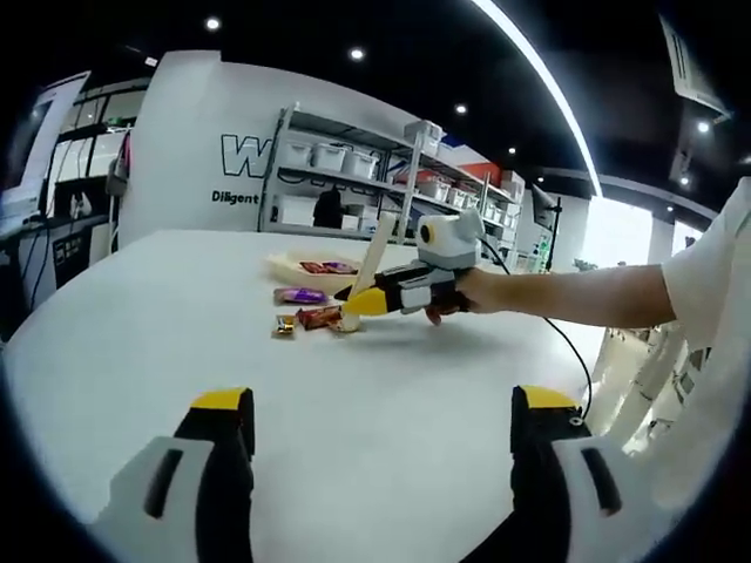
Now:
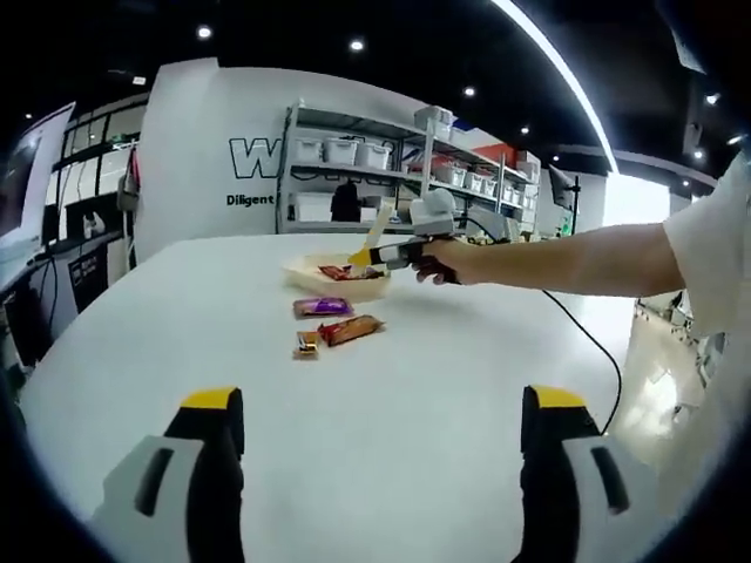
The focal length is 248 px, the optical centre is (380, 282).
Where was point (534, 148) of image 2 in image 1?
[520, 169]
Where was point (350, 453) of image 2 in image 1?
[322, 421]
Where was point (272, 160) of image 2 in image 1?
[261, 159]
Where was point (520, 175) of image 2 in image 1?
[503, 194]
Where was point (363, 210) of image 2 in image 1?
[345, 217]
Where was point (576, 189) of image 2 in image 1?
[558, 210]
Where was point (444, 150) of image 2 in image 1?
[430, 165]
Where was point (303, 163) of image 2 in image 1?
[291, 166]
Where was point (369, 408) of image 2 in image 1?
[341, 384]
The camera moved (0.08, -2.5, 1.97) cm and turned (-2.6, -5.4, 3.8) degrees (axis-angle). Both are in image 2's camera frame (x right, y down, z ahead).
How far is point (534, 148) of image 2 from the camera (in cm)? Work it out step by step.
Match in image 1: (520, 169)
Lens distortion: too large to triangulate
Depth ≈ 374.8 cm
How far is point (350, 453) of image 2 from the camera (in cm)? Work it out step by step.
Match in image 1: (322, 421)
Lens distortion: too large to triangulate
Depth ≈ 14.3 cm
